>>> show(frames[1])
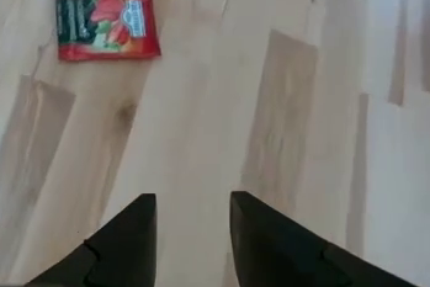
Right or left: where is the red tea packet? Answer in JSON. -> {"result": "left"}
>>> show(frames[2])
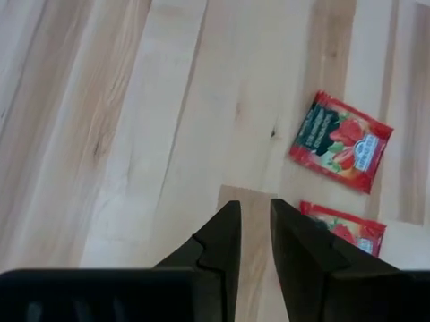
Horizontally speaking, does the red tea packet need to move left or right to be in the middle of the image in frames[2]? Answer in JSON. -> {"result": "left"}
